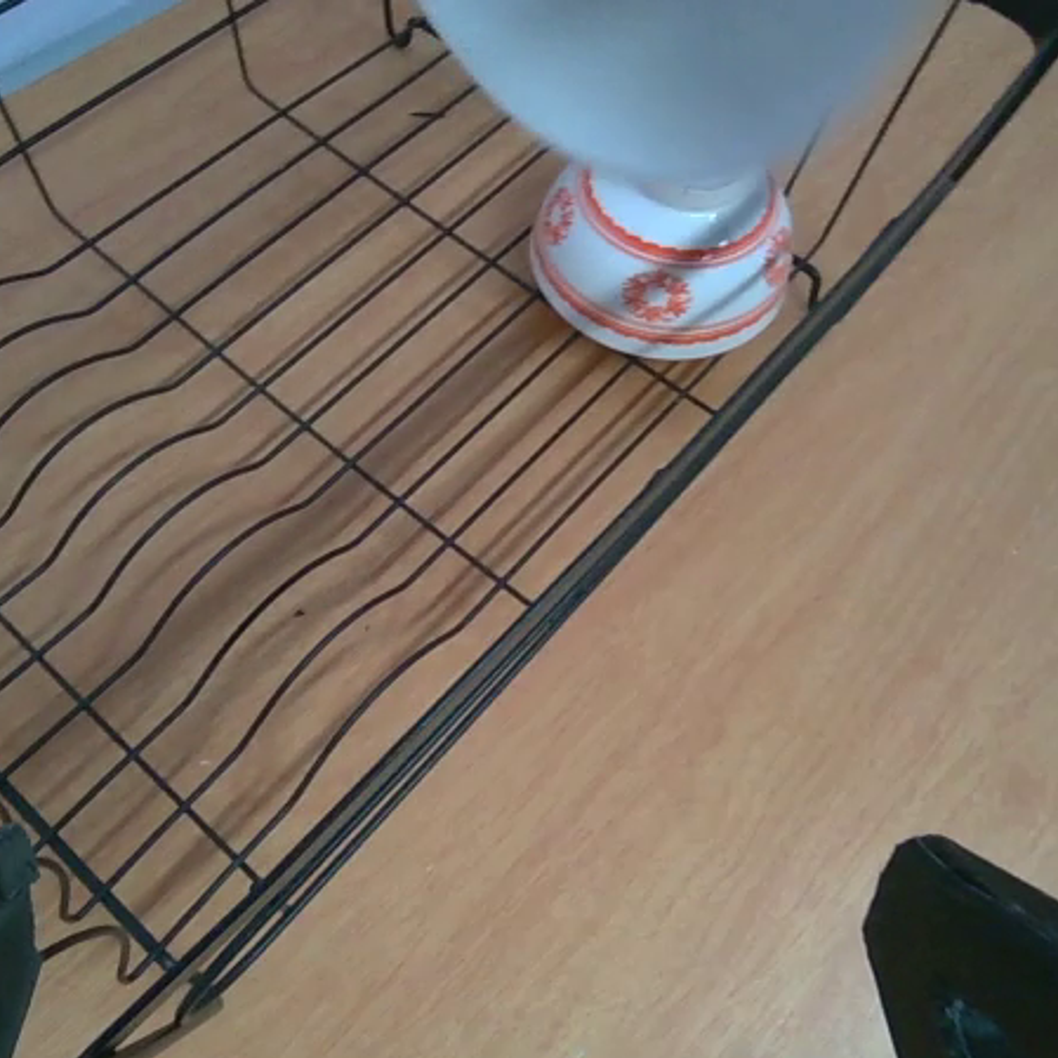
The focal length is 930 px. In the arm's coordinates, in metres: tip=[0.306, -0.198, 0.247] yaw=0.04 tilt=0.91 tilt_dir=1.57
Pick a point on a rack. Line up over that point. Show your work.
Rack: pixel (142, 531)
Spot straight below the gripper: (415, 973)
Error right in the picture ≈ -0.114 m
Error up in the picture ≈ 0.160 m
Picture right, in the arm's axes = (cos(yaw), sin(yaw)) = (cos(0.04), sin(0.04)) = (0.999, 0.040)
Picture up, in the arm's axes = (-sin(yaw), cos(yaw)) = (-0.040, 0.999)
Move = error right × picture right + error up × picture up = -0.114 × (0.999, 0.040) + 0.160 × (-0.040, 0.999) = (-0.120, 0.155) m
Goal = tip + move = (0.306, -0.198) + (-0.120, 0.155) = (0.186, -0.043) m
Length of the move = √((-0.120)² + 0.155²) = 0.196 m
Lined up before moving (within 0.02 m)? 0.196 ≥ 0.02, so no
